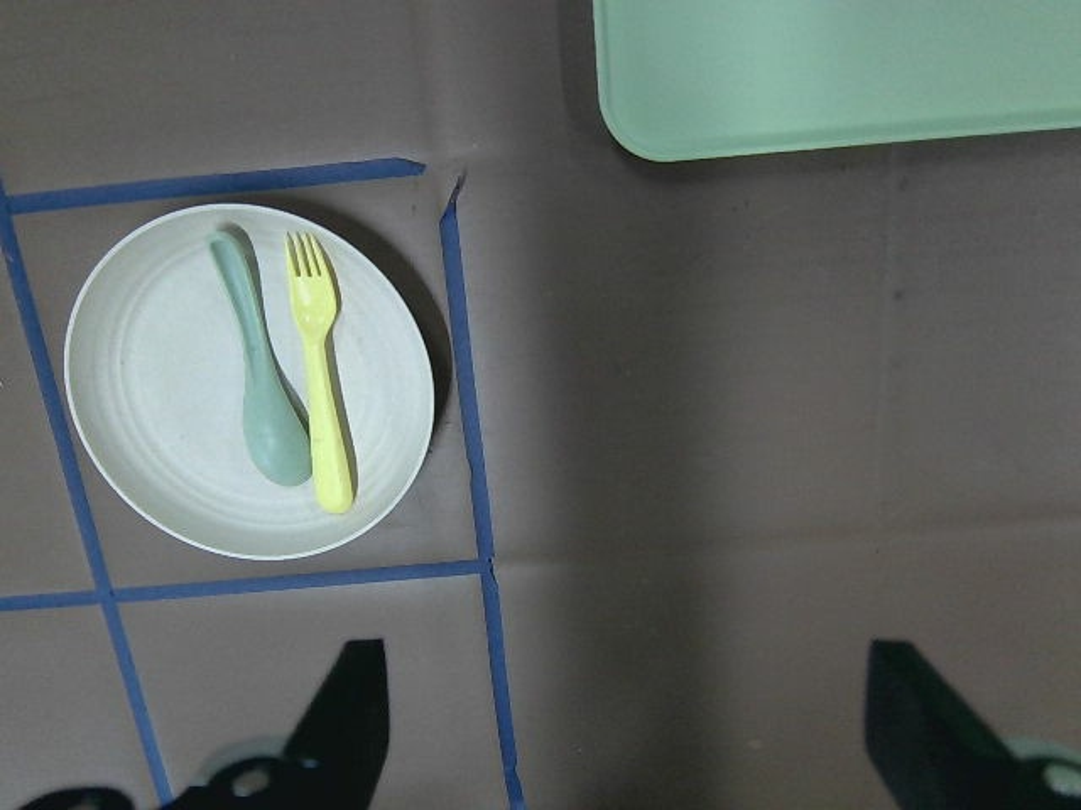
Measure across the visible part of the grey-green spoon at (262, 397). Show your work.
Actual size: about 14.7 cm
Opposite edges: (210, 238), (291, 485)
Apparent size = sqrt((291 - 210)^2 + (485 - 238)^2) = 260 px
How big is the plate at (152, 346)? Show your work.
Actual size: about 20.2 cm
Opposite edges: (114, 247), (382, 515)
Apparent size = sqrt((382 - 114)^2 + (515 - 247)^2) = 379 px
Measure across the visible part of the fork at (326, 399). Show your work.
Actual size: about 16.0 cm
Opposite edges: (304, 233), (341, 512)
Apparent size = sqrt((341 - 304)^2 + (512 - 233)^2) = 281 px
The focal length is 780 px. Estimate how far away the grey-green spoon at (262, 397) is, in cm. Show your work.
Distance from the camera = focal length * actual size / apparent size = 780 * 14.7 / 260 = 44.1 cm
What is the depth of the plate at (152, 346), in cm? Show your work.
Distance from the camera = focal length * actual size / apparent size = 780 * 20.2 / 379 = 41.6 cm
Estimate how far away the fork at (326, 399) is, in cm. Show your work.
Distance from the camera = focal length * actual size / apparent size = 780 * 16.0 / 281 = 44.4 cm
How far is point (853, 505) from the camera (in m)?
0.473
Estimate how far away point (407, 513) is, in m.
0.479
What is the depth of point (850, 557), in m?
0.483
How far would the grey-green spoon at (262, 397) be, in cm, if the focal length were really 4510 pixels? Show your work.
Distance from the camera = focal length * actual size / apparent size = 4510 * 14.7 / 260 = 255.0 cm
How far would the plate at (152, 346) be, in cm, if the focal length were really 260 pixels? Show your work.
Distance from the camera = focal length * actual size / apparent size = 260 * 20.2 / 379 = 13.9 cm
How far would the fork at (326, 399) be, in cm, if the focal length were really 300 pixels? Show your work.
Distance from the camera = focal length * actual size / apparent size = 300 * 16.0 / 281 = 17.1 cm
